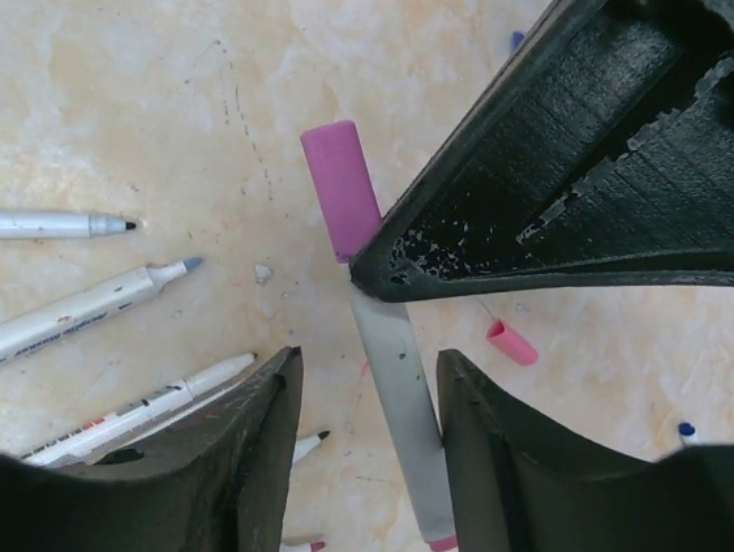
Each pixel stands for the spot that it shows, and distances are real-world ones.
> Pixel (374, 342) to pixel (44, 259), how far? Roughly is fine.
~14 cm
> Pixel (387, 183) to pixel (403, 360), how far? Roughly is fine.
~14 cm
> Pixel (320, 73) to pixel (20, 380), how far? Roughly is fine.
~17 cm
> Which has the larger distance to the camera, pixel (20, 380) or pixel (320, 73)?
pixel (320, 73)
> Depth of pixel (44, 259) from the viewer? Roughly is fine.
~19 cm
> Could you estimate how far pixel (374, 342) is from the camera? Roughly is fine.
~12 cm
> which is nearer, pixel (403, 360) or pixel (387, 183)
pixel (403, 360)
